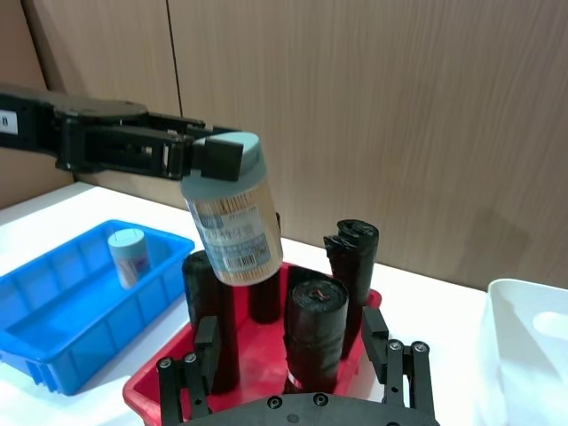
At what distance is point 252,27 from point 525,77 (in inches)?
14.84

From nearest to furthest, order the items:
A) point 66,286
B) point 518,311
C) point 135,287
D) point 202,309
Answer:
point 202,309 < point 518,311 < point 135,287 < point 66,286

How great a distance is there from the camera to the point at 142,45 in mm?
644

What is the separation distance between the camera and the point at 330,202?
597 millimetres

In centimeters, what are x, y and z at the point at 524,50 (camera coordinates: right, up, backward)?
(27.5, 18.6, -39.3)

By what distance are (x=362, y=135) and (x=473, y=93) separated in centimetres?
15.2

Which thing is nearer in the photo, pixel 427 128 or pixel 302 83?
pixel 427 128

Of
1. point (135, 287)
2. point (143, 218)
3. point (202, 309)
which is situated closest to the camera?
point (202, 309)

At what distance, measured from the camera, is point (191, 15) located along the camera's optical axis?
57.3 centimetres

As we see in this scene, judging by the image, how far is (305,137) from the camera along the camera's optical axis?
568 millimetres

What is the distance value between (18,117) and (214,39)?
48.2cm

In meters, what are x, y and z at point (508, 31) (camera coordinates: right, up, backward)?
(0.256, 0.207, -0.394)

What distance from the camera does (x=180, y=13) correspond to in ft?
1.905

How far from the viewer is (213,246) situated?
20.0cm

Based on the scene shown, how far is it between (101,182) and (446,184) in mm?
789

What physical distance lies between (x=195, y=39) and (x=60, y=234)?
1.484ft

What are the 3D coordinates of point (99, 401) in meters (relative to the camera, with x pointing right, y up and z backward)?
(-0.196, -0.202, -0.371)

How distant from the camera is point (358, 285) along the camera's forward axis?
373mm

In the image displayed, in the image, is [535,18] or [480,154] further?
[480,154]

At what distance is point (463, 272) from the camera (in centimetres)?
53.7

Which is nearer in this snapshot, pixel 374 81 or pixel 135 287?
pixel 135 287

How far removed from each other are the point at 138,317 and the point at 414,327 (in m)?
0.364

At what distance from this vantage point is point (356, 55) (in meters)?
0.480
